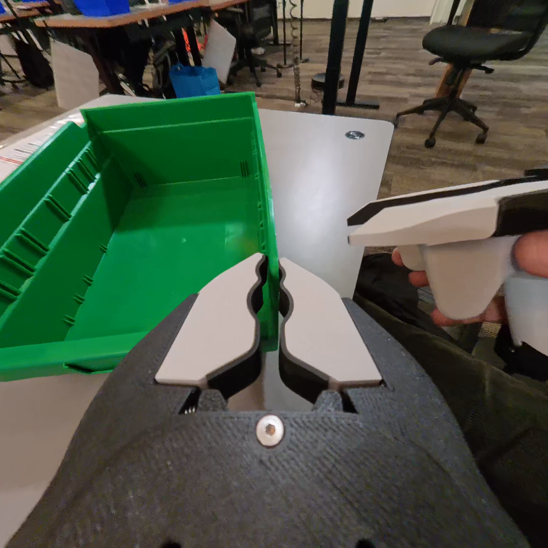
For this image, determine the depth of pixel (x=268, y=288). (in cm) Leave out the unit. 13.9
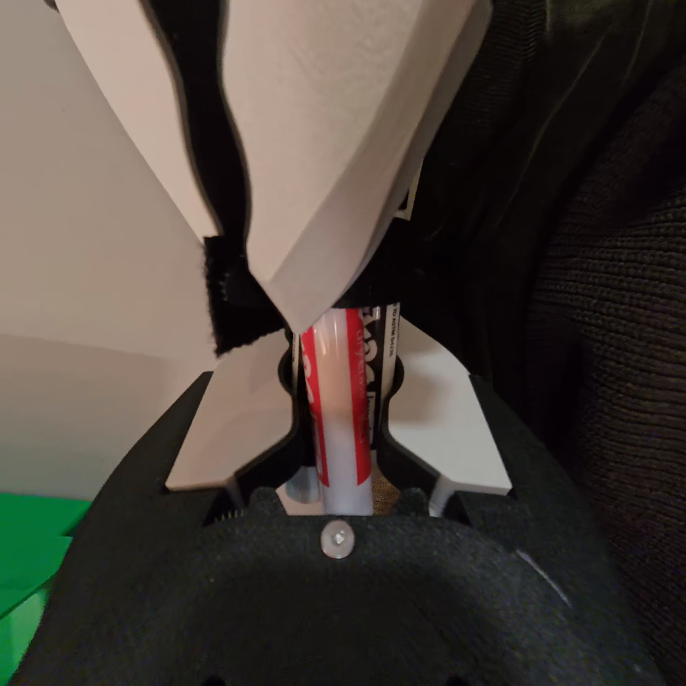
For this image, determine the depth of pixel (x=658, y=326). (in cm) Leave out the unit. 12.7
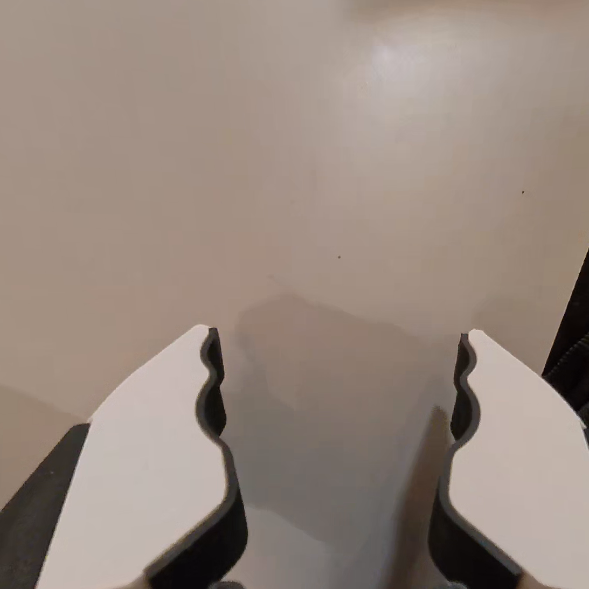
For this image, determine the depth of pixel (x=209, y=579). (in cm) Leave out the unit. 6.6
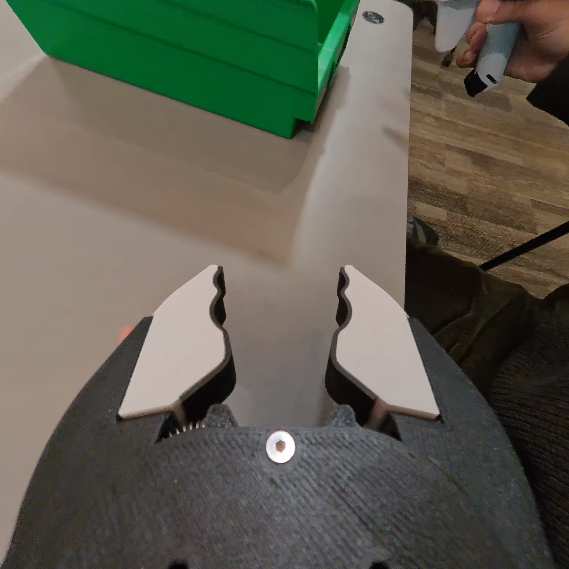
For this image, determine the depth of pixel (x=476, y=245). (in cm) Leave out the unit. 115.4
